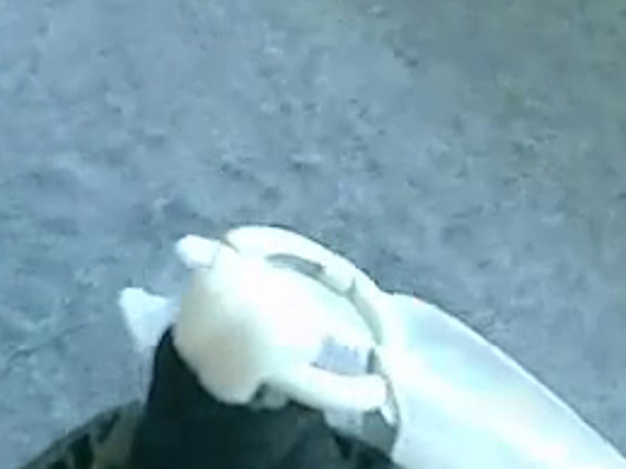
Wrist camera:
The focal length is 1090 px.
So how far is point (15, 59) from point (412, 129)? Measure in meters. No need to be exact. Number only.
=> 0.14
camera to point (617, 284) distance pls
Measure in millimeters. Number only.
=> 366
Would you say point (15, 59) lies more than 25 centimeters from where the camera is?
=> Yes.
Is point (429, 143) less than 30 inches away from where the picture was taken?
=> Yes.
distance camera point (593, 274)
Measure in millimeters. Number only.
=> 365
